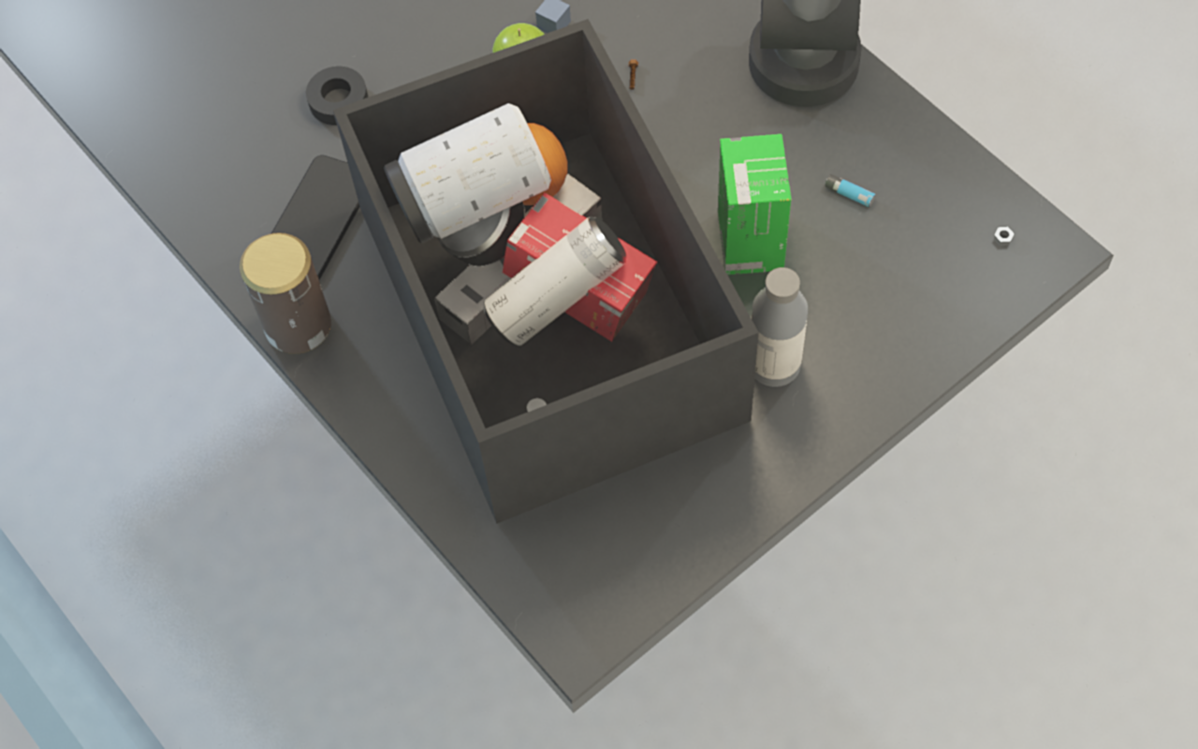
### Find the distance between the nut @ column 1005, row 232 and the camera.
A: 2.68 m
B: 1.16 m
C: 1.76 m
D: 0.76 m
C

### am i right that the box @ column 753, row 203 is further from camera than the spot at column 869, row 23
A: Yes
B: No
B

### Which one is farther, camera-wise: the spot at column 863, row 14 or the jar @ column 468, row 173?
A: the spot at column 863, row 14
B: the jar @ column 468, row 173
A

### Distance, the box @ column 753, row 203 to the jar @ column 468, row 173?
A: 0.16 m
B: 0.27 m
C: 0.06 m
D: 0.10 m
B

